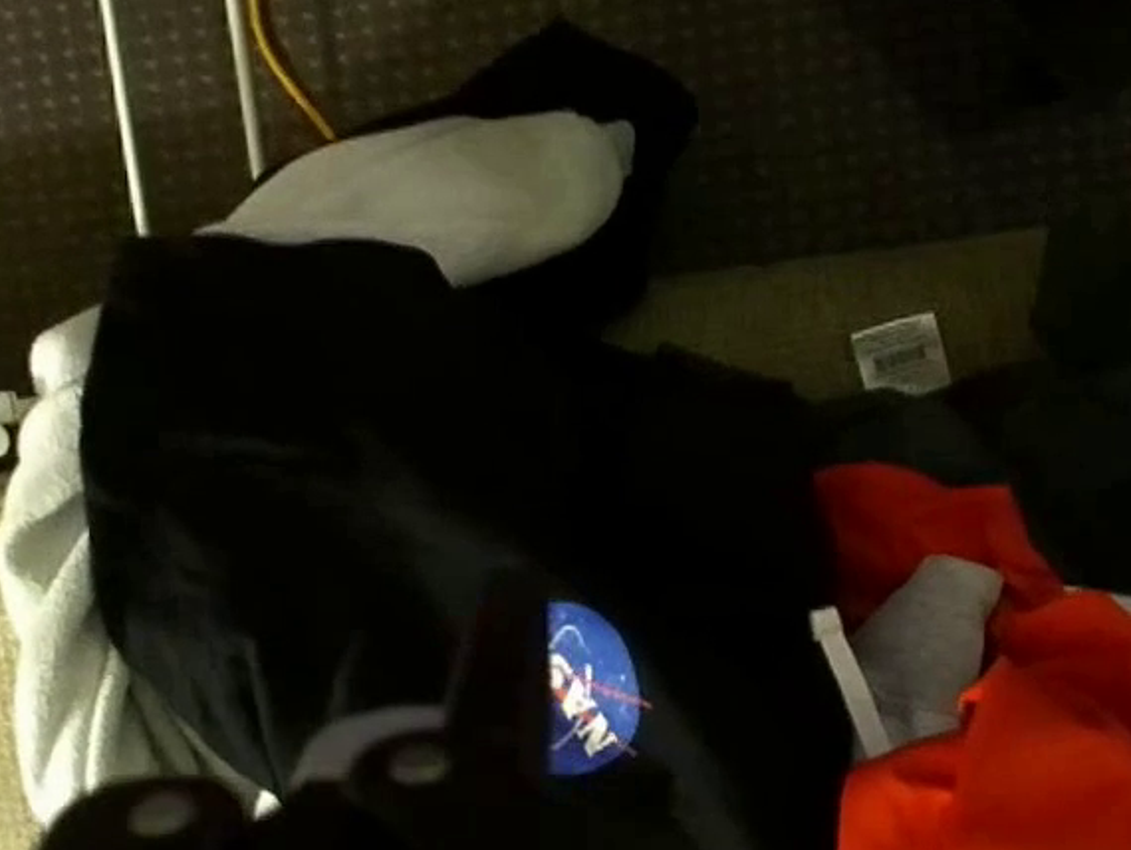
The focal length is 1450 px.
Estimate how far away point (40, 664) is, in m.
0.563
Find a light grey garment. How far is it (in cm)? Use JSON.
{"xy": [917, 644], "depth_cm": 55.4}
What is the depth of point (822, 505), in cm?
59.1
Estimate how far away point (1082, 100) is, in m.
1.184
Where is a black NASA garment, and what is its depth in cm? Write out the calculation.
Pixel: (362, 445)
Edges: (84, 458), (809, 627)
Size in pixels = sqrt((809 - 84)**2 + (627 - 458)**2) = 744 px
Physical size ~ 29.0 cm
Depth = focal length * physical size / size in pixels = 1450 * 29.0 / 744 = 56.5 cm
